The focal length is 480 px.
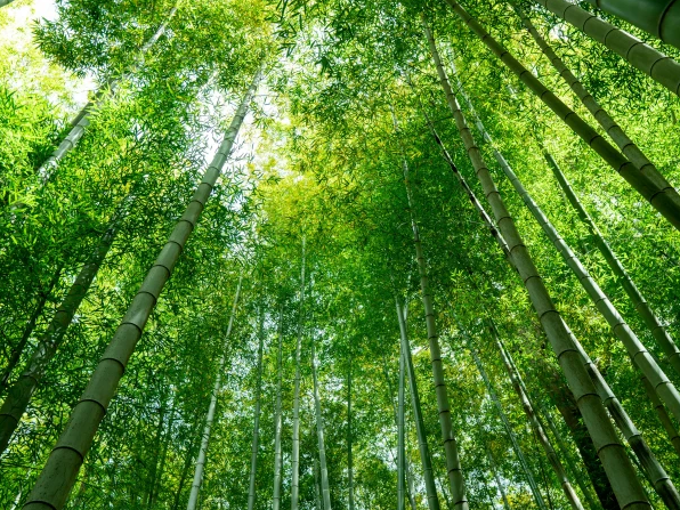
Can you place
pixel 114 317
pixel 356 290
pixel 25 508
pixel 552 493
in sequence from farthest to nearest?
1. pixel 552 493
2. pixel 356 290
3. pixel 114 317
4. pixel 25 508

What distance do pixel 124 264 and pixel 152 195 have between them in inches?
26.2

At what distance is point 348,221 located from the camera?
18.7 feet

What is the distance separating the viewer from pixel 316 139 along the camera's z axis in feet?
17.0

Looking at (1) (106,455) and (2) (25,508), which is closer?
(2) (25,508)

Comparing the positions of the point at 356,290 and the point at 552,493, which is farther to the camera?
the point at 552,493

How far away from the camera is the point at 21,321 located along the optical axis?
3.10 m

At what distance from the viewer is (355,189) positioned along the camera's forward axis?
527cm

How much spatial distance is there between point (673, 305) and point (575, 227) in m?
1.67

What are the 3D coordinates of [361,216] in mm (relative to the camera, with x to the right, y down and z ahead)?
(246, -454, 5635)

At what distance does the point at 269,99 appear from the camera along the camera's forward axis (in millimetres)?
5160

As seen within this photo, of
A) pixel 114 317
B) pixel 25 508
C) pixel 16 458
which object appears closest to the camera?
pixel 25 508

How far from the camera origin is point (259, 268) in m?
6.34

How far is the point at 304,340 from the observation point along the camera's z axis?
7748 mm

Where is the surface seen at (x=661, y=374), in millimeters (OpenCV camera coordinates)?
(1575, 586, 2401)

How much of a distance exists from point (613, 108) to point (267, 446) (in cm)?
735

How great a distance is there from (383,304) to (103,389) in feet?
16.6

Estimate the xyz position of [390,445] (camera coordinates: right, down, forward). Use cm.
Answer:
(99, 371, 953)

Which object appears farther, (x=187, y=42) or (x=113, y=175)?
(x=187, y=42)

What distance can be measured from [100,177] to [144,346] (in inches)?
53.5

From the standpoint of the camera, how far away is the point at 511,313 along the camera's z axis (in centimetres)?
525

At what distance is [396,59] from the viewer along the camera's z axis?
426 centimetres

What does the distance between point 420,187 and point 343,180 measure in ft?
2.91
